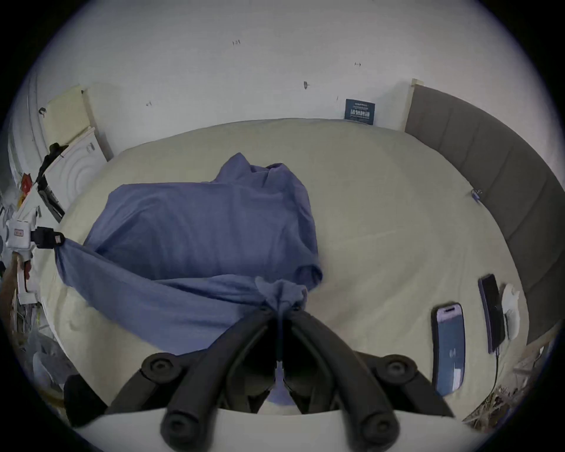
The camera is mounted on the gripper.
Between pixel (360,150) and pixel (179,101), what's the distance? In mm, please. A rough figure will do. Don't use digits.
one thousand ten millimetres
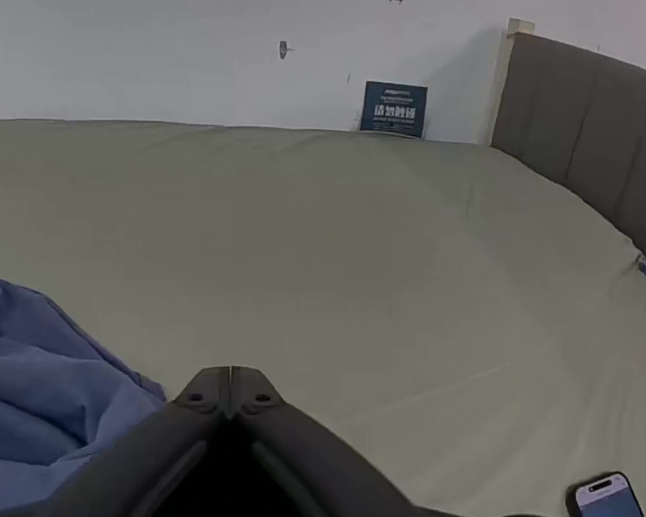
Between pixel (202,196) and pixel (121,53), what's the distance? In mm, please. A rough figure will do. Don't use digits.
five hundred sixteen millimetres
